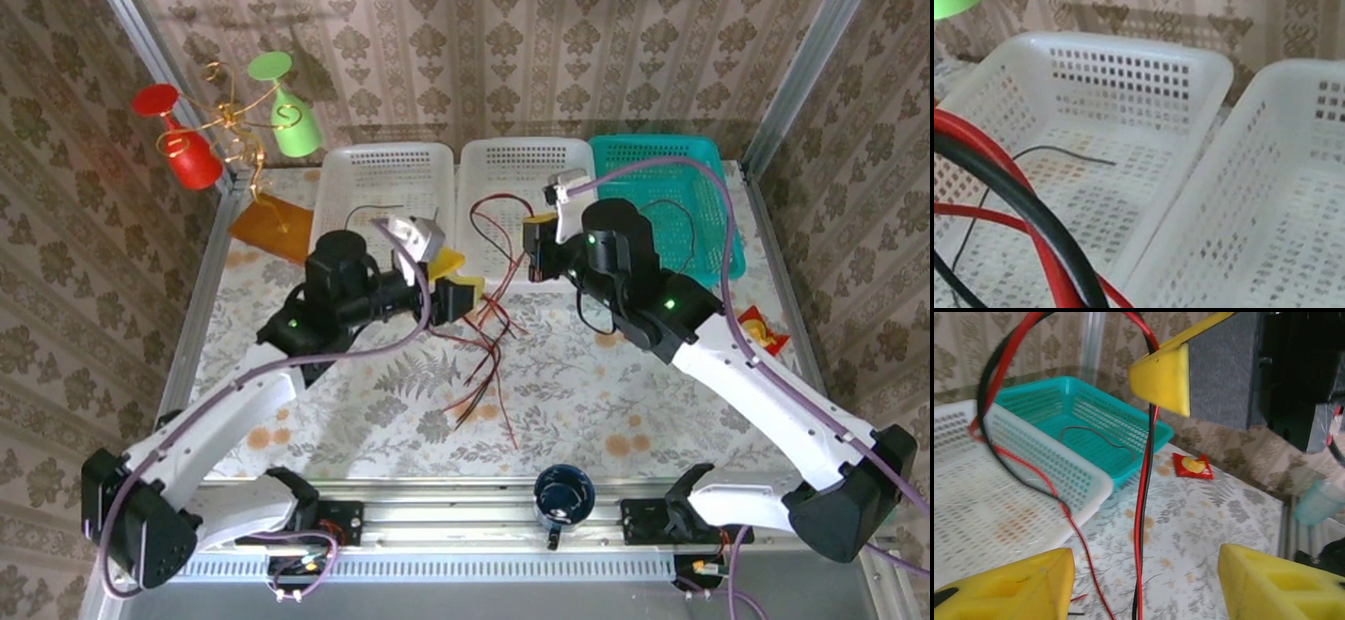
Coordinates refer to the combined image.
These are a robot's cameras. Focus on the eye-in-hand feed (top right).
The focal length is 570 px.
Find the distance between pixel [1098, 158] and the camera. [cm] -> The depth is 60.9 cm.
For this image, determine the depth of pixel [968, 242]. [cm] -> I'd estimate 55.3 cm.
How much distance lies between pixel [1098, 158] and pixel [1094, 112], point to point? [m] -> Approximately 0.062 m.
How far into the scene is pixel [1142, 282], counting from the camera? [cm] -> Depth: 37.6 cm.
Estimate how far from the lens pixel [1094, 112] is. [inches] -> 25.3 in or so.
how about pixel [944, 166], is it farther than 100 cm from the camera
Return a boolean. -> false
